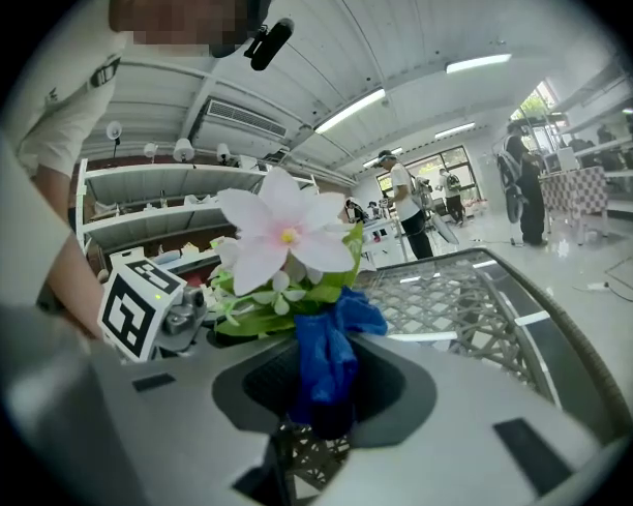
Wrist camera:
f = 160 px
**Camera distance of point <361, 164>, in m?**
about 4.663 m

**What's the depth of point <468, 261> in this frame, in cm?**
about 26.7 cm

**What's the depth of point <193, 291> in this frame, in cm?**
about 14.6 cm

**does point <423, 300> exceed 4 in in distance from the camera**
yes

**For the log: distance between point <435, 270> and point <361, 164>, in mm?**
about 5429 mm

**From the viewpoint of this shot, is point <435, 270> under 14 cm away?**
no

